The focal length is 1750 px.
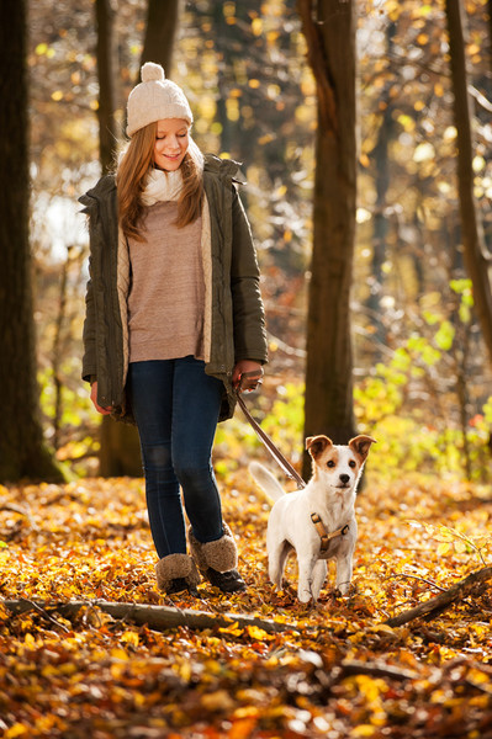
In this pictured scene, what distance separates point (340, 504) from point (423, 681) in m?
3.44

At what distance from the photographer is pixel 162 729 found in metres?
4.67

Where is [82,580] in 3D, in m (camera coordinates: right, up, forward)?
(-0.89, -1.15, 9.48)

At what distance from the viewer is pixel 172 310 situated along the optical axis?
844cm

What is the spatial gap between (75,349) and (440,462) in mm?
15504

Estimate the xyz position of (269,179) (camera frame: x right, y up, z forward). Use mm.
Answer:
(651, 5297, 48562)

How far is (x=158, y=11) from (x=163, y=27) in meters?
0.22

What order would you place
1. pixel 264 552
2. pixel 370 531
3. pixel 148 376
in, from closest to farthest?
pixel 148 376
pixel 264 552
pixel 370 531

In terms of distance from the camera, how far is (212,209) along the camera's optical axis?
845 centimetres

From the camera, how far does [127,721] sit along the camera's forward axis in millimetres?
4828

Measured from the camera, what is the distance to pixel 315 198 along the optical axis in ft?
56.7

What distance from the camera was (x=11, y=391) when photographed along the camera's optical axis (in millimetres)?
18516

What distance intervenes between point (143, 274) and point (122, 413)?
78 centimetres

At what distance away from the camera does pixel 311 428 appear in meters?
17.0

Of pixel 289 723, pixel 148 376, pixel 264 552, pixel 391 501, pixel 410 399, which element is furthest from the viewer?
pixel 410 399

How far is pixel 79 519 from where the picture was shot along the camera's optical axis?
15.1 metres

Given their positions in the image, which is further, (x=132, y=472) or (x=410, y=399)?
(x=410, y=399)

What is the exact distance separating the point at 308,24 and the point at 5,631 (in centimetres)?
984

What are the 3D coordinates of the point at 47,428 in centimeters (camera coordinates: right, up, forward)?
(-341, -101, 3002)

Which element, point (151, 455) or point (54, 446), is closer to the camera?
point (151, 455)

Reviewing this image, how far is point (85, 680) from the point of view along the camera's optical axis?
546cm

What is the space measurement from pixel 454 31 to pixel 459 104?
758mm

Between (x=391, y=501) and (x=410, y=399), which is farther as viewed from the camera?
(x=410, y=399)
